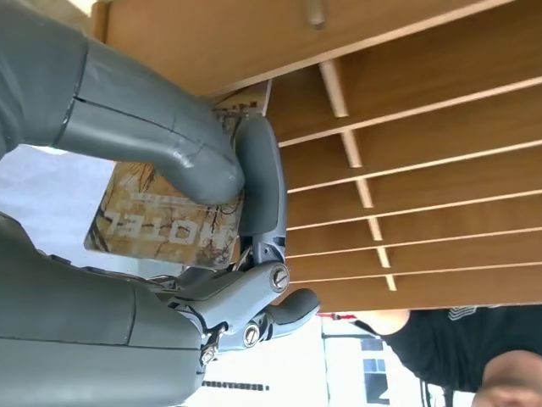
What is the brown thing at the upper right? a wooden shelf unit
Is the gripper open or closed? Closed, holding something
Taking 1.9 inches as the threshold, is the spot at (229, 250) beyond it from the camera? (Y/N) Y.
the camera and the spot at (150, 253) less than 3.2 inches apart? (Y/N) N.
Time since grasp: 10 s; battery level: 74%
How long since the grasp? 10 s
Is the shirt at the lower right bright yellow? No, it's dark
